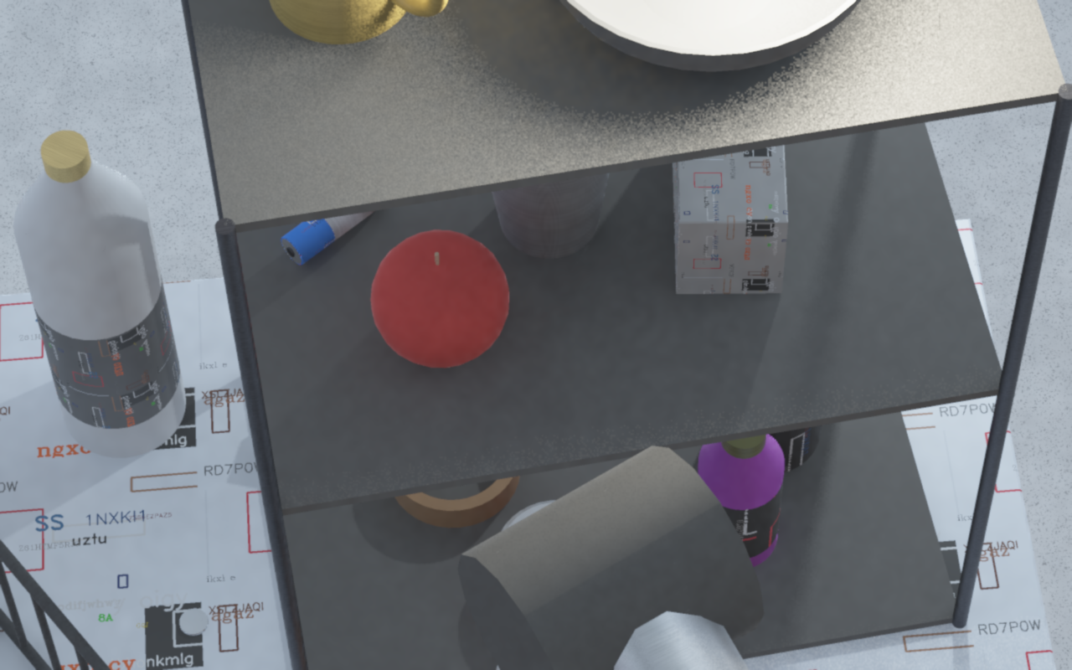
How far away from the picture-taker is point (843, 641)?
219.7cm

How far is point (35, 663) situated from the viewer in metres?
2.19

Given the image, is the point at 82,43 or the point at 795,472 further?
the point at 82,43

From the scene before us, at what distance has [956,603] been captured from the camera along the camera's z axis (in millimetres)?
2177

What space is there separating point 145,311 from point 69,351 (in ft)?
0.20

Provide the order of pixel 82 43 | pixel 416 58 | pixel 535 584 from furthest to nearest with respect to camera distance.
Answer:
1. pixel 82 43
2. pixel 416 58
3. pixel 535 584

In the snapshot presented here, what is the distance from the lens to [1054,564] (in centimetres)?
304.5

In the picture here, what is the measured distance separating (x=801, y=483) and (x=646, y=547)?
765 mm

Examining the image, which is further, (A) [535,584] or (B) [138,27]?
(B) [138,27]

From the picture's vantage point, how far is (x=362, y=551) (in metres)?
2.23

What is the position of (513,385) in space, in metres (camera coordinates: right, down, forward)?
(-0.013, 0.031, 1.954)

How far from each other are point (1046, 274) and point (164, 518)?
1.25 m

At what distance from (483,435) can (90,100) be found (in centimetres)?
151.5

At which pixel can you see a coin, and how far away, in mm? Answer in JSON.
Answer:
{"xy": [193, 621], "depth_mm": 2211}

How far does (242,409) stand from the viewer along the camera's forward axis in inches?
90.71

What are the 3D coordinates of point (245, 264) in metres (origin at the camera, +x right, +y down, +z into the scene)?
(-0.180, -0.044, 2.005)

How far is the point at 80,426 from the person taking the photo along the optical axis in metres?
2.26

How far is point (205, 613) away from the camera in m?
2.21
